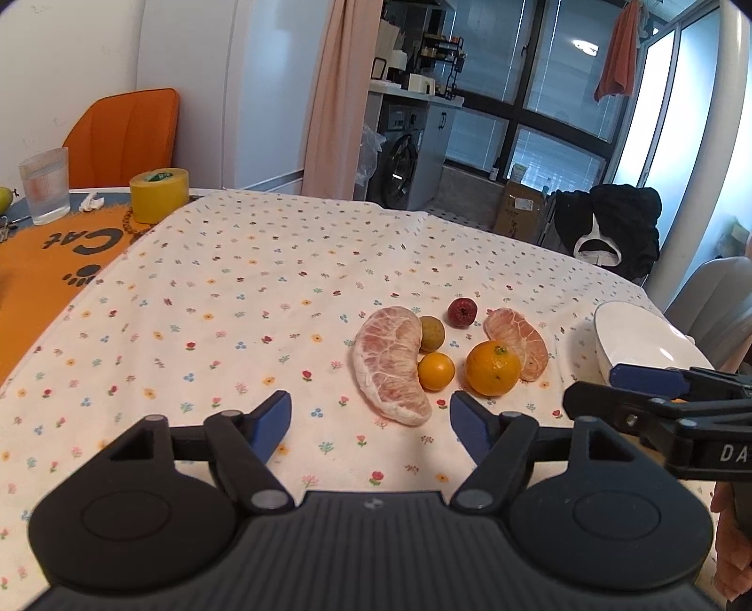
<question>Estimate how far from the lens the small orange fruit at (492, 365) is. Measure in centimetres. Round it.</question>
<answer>22 centimetres.</answer>
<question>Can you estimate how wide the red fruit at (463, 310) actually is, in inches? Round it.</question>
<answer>1 inch.</answer>
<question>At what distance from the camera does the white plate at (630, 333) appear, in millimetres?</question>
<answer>297 millimetres.</answer>
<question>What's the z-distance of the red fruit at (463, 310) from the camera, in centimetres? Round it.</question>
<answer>28 centimetres.</answer>
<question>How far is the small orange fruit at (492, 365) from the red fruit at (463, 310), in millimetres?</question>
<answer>75 millimetres.</answer>
